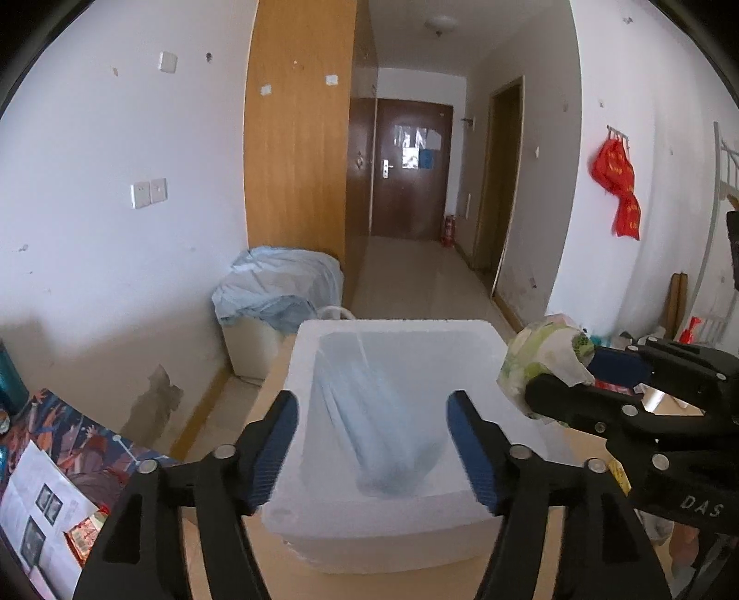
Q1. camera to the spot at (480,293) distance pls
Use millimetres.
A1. about 2492 millimetres

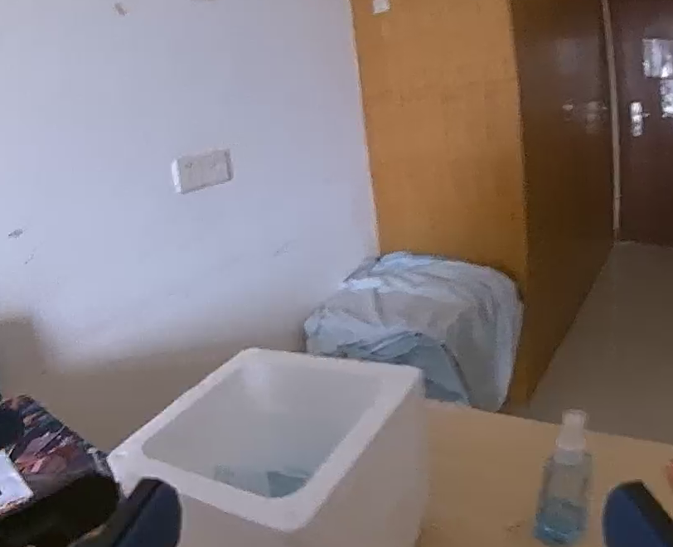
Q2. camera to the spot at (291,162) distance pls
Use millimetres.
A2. about 1549 millimetres

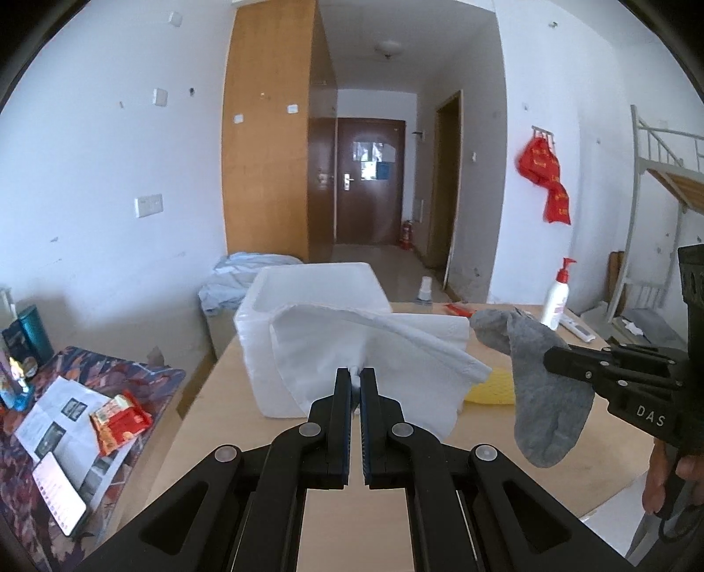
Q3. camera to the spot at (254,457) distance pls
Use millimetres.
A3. about 69 millimetres

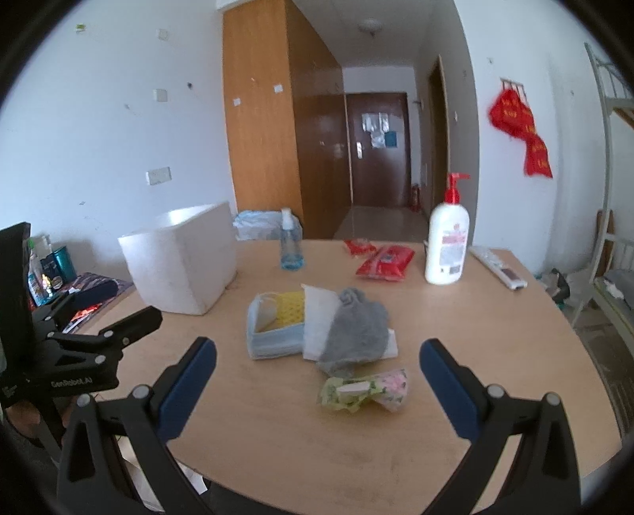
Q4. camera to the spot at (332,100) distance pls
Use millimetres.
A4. about 2523 millimetres

